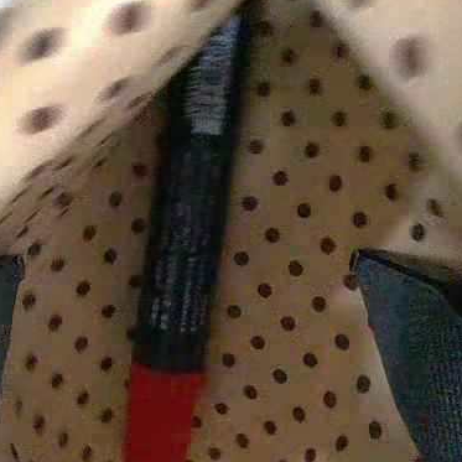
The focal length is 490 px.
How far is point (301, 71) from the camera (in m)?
0.126
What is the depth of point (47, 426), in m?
0.139
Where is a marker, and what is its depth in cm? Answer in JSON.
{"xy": [178, 300], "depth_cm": 12.8}
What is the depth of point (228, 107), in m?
0.123
